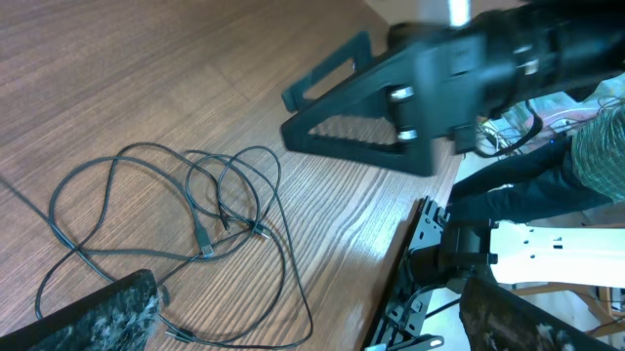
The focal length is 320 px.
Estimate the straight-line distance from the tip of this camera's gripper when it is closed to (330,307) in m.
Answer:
0.39

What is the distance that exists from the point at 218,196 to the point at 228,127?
0.380 feet

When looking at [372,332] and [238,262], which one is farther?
[372,332]

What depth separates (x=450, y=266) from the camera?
410mm

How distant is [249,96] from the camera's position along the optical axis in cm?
53.1

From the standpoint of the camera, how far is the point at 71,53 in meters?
0.43

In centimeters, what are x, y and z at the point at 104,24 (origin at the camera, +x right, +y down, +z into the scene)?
(-31.0, -22.5, 46.6)

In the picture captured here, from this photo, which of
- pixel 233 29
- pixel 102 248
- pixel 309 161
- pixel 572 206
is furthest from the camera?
pixel 572 206

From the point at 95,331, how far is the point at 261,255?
37.6cm

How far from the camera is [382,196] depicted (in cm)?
57.4

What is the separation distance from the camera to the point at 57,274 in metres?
0.33

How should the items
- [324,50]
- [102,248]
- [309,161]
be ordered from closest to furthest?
[102,248] < [309,161] < [324,50]

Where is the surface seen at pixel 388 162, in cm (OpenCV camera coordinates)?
(3.9, -0.7, 16.5)

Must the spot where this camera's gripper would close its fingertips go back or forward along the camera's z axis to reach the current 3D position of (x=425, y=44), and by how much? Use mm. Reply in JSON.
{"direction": "forward", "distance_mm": 44}

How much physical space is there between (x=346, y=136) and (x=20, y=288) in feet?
1.21

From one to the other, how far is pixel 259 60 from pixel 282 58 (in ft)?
0.16

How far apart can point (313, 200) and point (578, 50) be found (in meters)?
0.38

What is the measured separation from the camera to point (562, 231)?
35.7 cm

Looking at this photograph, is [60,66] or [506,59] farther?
[60,66]

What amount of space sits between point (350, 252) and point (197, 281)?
22.9 centimetres

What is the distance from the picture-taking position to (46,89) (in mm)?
397

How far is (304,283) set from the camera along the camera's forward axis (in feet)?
1.47

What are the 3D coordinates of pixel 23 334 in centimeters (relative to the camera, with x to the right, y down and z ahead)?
(-5.3, 2.9, 5.7)

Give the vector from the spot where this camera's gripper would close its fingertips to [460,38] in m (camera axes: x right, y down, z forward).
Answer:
(0.069, -0.098, 0.050)

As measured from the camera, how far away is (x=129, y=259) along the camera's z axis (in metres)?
0.36

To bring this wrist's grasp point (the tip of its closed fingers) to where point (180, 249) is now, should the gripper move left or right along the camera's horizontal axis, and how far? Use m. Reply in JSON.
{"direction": "left", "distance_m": 0.165}

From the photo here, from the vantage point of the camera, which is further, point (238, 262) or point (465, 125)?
point (238, 262)
